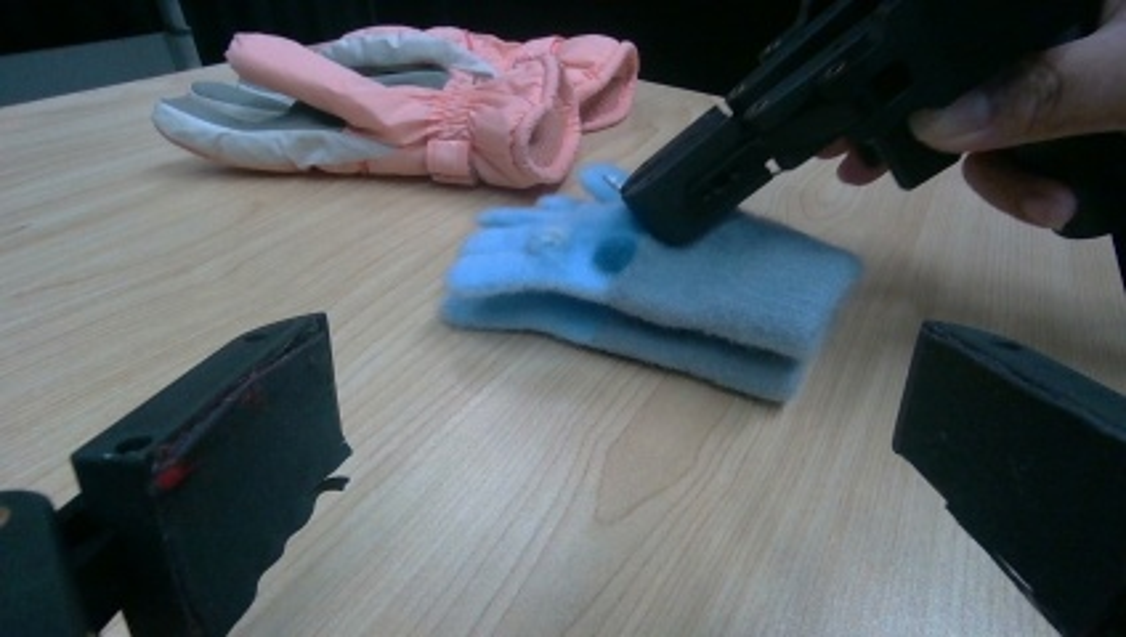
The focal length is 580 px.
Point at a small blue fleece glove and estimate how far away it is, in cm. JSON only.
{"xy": [713, 309], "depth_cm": 16.9}
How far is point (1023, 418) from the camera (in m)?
0.070
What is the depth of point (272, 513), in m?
0.072
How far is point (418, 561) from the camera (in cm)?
13.4
